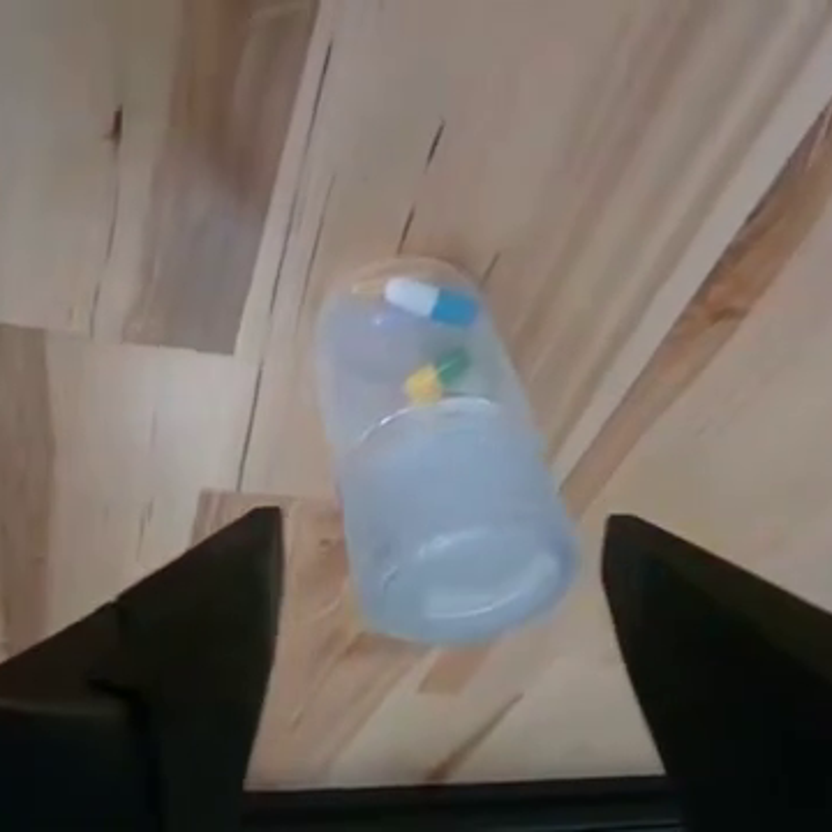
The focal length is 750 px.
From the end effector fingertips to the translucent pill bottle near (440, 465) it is 0.013 metres.
